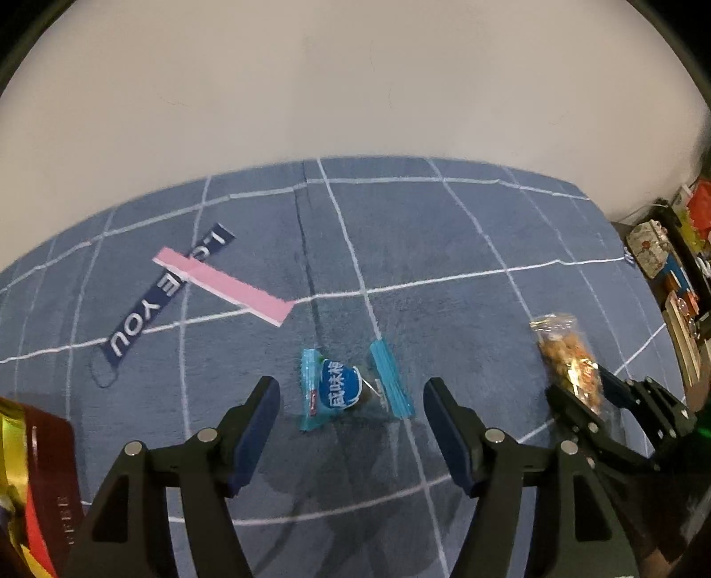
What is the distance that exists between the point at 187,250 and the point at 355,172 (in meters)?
0.17

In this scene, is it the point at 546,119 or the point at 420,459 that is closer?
the point at 420,459

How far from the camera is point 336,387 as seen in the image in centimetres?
12.4

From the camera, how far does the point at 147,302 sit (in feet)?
0.53

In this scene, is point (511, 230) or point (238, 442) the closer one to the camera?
point (238, 442)

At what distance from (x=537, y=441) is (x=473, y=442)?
0.12 metres

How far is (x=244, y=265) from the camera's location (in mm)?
181

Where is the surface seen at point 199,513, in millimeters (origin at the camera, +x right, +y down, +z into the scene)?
(-34, 47, 41)

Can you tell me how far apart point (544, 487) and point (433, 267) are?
16.2cm

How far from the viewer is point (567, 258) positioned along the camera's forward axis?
0.22 meters

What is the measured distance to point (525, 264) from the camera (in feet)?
0.67

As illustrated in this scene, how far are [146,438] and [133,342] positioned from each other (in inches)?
2.66

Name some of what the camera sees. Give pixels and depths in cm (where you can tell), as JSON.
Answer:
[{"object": "blue-wrapped candy", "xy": [351, 389], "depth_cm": 12.2}, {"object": "pink strip", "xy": [227, 285], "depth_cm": 17.2}, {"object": "blue grid-lined cloth table", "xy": [467, 249], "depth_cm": 20.5}, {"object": "navy strap", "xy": [151, 311], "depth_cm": 15.7}, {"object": "tin", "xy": [31, 480]}]

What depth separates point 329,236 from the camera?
19.9cm

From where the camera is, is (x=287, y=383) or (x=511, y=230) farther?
(x=511, y=230)

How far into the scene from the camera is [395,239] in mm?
202

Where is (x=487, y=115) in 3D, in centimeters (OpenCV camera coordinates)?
(16.3, -22.7, 23.5)

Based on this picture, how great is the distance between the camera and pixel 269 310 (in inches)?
6.51
